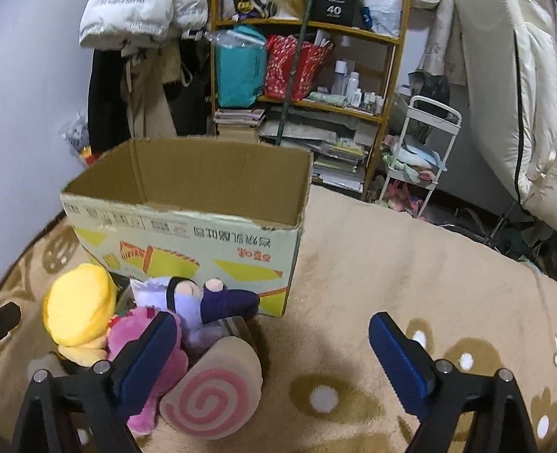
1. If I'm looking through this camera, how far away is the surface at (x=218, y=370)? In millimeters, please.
Close to 135 mm.
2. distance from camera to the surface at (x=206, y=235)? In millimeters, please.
176 mm from the camera.
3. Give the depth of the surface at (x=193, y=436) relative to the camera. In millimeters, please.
Somewhere near 121 mm.
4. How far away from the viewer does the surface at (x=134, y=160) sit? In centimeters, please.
About 29.9 cm.
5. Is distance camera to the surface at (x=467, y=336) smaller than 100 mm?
nope
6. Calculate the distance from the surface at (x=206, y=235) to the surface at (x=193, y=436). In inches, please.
5.9 in or so.
